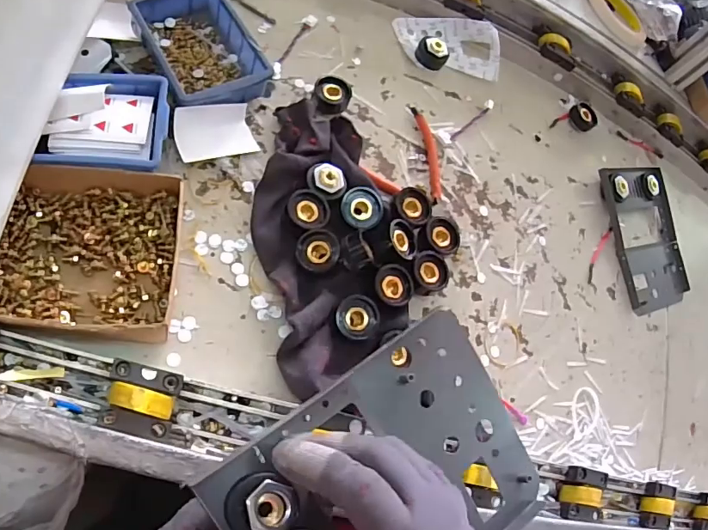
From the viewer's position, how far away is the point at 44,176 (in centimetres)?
39.2

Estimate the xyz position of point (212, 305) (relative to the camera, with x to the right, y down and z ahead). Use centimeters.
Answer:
(-11.8, 3.4, 42.9)

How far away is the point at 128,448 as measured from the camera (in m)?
0.30

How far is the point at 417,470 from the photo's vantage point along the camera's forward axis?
23.5cm

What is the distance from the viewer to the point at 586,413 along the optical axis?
0.54m

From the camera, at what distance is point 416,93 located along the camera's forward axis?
0.59m

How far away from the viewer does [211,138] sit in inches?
18.56

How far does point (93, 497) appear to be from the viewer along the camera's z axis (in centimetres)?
45.2

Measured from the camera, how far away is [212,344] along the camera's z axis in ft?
1.38

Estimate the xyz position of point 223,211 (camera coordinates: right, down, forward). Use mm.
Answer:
(-115, -49, 463)

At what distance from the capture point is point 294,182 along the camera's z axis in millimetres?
484

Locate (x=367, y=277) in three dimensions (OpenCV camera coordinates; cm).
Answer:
(1.2, 1.1, 46.3)
